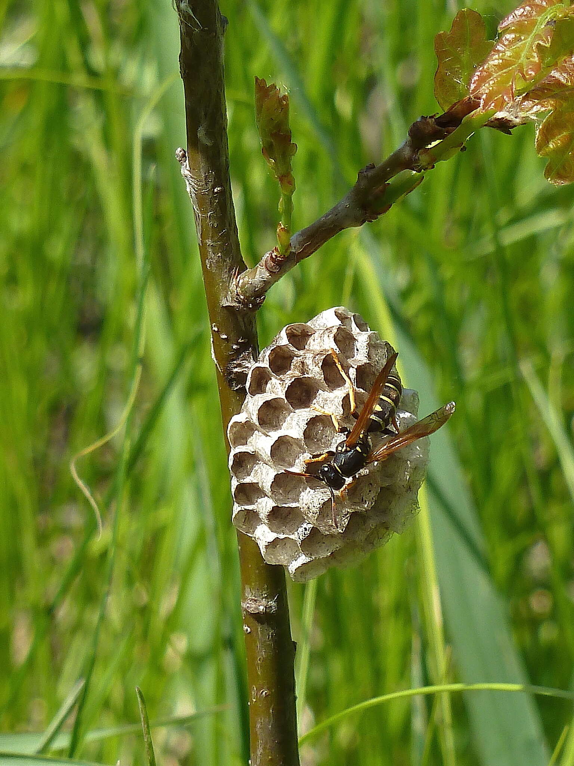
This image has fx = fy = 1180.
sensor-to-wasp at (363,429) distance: 16.1 centimeters.
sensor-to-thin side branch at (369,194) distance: 14.2 centimeters.
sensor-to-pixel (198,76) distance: 14.2 centimeters.
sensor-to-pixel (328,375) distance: 16.0 centimeters.
